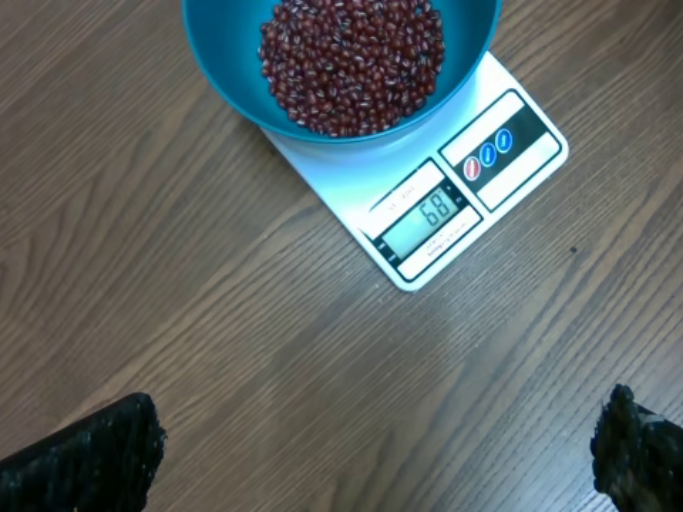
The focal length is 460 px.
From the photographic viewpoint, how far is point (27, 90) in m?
0.38

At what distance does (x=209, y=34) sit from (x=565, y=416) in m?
0.33

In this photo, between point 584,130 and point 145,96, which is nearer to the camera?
point 584,130

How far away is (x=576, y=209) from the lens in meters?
0.31

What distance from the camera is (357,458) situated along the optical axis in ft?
1.04

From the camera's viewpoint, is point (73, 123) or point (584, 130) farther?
point (73, 123)

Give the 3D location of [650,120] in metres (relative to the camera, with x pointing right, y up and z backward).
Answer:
(0.221, 0.097, -0.308)

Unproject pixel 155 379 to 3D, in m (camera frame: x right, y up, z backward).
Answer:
(-0.132, -0.088, -0.345)

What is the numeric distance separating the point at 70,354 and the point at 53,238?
0.09 m

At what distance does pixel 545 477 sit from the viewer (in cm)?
29.9

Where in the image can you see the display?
(426,214)

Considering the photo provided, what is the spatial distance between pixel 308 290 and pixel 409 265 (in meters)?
0.08

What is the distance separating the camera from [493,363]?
31.0 centimetres

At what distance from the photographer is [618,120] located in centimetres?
31.2

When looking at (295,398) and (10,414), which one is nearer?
(295,398)

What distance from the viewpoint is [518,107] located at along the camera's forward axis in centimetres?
30.3

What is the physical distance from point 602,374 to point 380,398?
15.3cm

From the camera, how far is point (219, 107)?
0.36 m

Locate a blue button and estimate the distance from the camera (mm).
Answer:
(490,150), 305 mm
